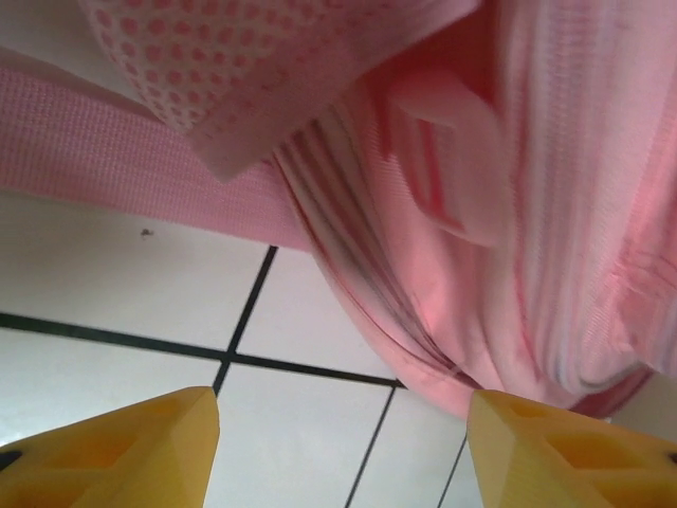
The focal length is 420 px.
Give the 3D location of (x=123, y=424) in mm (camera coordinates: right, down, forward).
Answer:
(-37, 30, 73)

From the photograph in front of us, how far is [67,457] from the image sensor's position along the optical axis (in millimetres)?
66

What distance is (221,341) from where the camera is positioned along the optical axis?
0.461ft

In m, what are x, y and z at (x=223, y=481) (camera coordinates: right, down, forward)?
(-0.042, 0.084, 0.155)

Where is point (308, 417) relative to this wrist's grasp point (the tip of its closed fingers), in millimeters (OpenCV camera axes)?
(-13, 34, 83)

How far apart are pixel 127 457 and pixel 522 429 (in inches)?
2.54

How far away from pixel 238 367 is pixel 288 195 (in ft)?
0.21

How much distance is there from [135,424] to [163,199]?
0.212 ft

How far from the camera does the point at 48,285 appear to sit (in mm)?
104

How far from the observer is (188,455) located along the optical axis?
0.08 meters

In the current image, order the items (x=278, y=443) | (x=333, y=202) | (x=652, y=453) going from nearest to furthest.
(x=652, y=453), (x=333, y=202), (x=278, y=443)

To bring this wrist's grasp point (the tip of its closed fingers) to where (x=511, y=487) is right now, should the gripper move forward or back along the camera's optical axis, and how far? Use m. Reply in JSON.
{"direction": "back", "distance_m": 0.021}

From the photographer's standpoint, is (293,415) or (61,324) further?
(293,415)

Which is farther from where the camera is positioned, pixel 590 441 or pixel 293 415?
pixel 293 415

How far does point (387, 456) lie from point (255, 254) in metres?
0.14

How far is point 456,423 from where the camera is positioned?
265mm

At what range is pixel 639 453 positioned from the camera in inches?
2.53

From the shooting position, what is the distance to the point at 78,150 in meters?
0.10

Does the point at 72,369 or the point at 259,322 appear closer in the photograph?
the point at 72,369

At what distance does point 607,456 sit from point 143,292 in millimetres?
115

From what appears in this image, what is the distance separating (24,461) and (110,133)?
0.248 ft

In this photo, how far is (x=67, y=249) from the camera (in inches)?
4.14

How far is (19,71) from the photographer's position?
9.1 centimetres

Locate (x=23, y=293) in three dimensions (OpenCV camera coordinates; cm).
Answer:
(-7.7, 0.9, 10.1)

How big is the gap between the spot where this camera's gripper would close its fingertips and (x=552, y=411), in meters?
0.04

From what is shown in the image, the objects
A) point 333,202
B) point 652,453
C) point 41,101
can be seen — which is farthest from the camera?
point 333,202

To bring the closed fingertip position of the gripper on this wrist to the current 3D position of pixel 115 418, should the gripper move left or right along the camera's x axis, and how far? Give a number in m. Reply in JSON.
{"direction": "left", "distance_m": 0.041}
